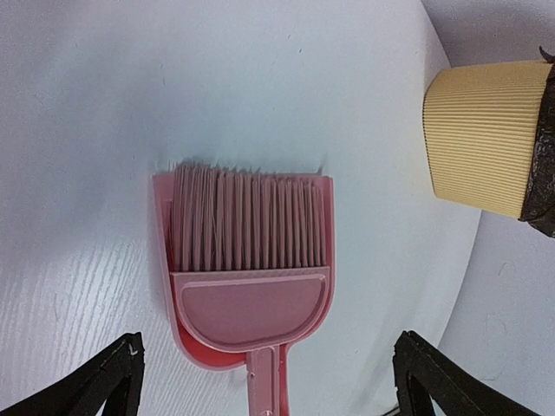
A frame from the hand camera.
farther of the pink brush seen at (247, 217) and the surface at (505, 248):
the surface at (505, 248)
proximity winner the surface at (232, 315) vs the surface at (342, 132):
the surface at (232, 315)
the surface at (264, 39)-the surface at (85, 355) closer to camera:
the surface at (85, 355)
